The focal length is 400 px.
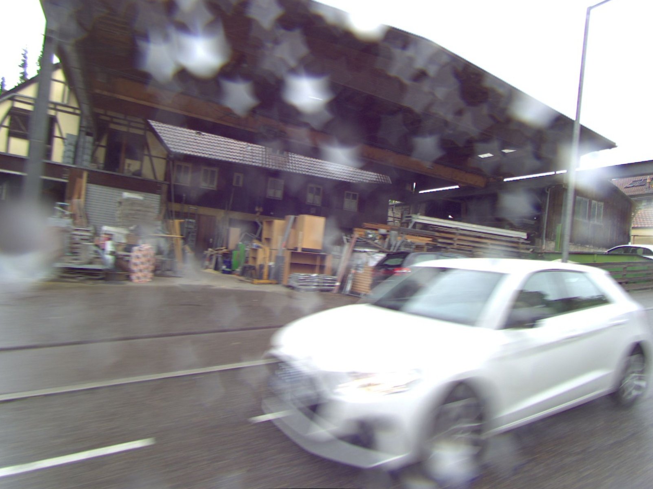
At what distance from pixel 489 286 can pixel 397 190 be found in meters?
26.0

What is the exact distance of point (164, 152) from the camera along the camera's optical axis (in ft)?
69.7

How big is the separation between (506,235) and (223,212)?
15.8 meters

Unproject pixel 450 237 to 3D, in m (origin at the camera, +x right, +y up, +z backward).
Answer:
(4.77, 0.27, -15.67)

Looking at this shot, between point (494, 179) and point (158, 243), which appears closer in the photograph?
point (158, 243)

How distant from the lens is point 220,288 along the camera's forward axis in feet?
32.9

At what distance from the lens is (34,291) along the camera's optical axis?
24.5 feet

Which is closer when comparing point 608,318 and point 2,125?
point 608,318

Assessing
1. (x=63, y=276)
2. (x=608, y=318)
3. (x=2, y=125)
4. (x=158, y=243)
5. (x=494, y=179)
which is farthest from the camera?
(x=494, y=179)

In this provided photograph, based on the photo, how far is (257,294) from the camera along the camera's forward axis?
9.76 metres

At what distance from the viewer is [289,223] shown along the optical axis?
51.4 ft

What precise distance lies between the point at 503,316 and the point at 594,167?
19.3 metres

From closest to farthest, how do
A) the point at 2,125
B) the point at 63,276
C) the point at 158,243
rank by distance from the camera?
1. the point at 63,276
2. the point at 158,243
3. the point at 2,125

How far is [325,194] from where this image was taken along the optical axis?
26.5m

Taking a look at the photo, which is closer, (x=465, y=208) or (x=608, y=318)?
(x=608, y=318)

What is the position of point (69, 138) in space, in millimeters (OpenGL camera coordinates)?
(-12051, 4776, -18513)

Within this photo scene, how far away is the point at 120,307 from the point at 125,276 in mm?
4265

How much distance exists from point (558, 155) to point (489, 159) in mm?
4889

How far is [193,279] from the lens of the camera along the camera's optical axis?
11.3 m

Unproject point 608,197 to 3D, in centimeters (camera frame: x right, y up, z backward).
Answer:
(1629, 265, -2374)

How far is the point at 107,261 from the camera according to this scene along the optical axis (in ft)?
34.5

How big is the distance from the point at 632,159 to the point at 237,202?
19950 millimetres

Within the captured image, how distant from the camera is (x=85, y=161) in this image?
62.2 ft
